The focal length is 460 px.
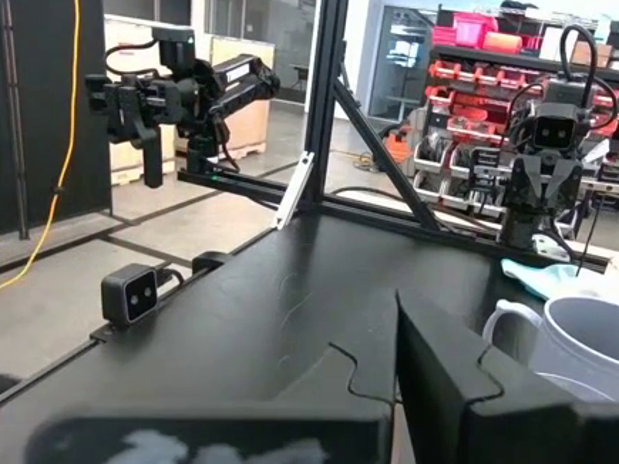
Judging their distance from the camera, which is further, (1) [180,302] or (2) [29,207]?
(2) [29,207]

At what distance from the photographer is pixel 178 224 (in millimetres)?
2723

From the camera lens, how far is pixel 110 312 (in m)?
0.44

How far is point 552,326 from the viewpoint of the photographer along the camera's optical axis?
26.1 cm

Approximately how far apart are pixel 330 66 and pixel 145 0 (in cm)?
409.7

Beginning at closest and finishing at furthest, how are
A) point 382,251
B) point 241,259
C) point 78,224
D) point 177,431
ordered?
point 177,431, point 241,259, point 382,251, point 78,224

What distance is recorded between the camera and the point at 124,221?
2.67m

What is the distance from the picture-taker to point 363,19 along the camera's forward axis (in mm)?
4107

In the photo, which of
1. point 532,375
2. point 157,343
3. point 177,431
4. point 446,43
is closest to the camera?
point 177,431

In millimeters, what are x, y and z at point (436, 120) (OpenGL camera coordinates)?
(635, 558, -2262)

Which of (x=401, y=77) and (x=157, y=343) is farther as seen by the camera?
(x=401, y=77)

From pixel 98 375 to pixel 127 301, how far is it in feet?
0.24

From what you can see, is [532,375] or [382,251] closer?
[532,375]

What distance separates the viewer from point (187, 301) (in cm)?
50.5

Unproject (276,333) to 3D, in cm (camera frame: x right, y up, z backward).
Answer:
(-3.1, -10.1, -46.6)

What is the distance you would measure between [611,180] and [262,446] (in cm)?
59.8

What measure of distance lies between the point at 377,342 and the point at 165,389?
34.5cm

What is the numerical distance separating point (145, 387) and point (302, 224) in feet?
1.38

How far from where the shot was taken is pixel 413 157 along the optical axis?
2.25m

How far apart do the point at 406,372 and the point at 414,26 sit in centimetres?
444.8

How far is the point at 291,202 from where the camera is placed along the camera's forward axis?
2.472ft

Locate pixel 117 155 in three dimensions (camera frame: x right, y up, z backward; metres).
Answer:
(-1.189, 0.476, -2.984)

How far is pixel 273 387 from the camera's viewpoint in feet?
1.28
